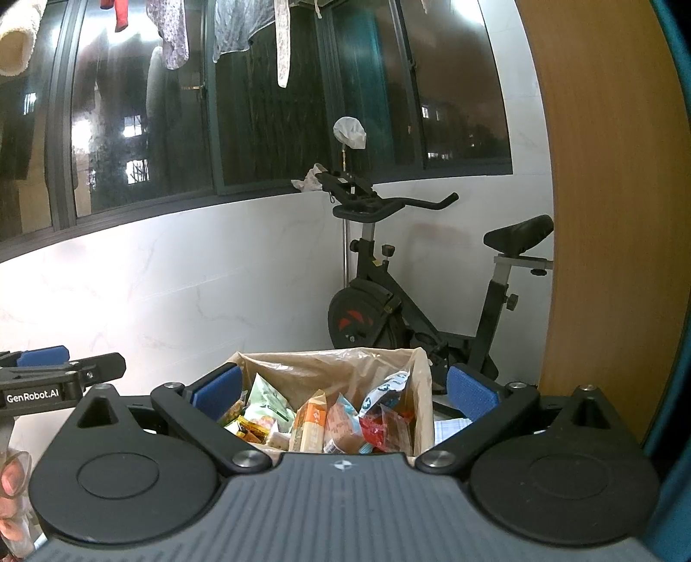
1. Compare the depth of the spot at pixel <317, 228> and the orange packet at <311, 422>. Which is farther?
The spot at pixel <317, 228>.
2. Tell me how far into the scene the red wrapper at <382, 427> sits, measured from the camera. (Unit: centimeters) A rough figure will do.
Approx. 34 centimetres.
3. Report the depth value at the spot at pixel <163, 233>. (Unit: centimeters) A rough figure will do.
Approx. 108 centimetres.
4. How much distance separates the camera from the pale green packet at <270, 399> in centimeters? A rough figure will do.
Approx. 43 centimetres.
5. What's the length of the vector from the black exercise bike at <400, 298> to the red wrapper at <382, 427> in centimeters? A rough figure will do.
Approx. 93 centimetres.
6. I need to know which is nearer the camera, the black exercise bike at <400, 298> or the blue-and-white packet at <386, 389>.
The blue-and-white packet.
7. need distance the pale green packet at <270, 399> to the spot at pixel <250, 271>
(Unit: centimeters) A rough figure will do.
Approx. 99 centimetres.
8. Hey, which is nearer the camera, the spot at pixel <162, 71> or the spot at pixel <431, 551>?
The spot at pixel <431, 551>.
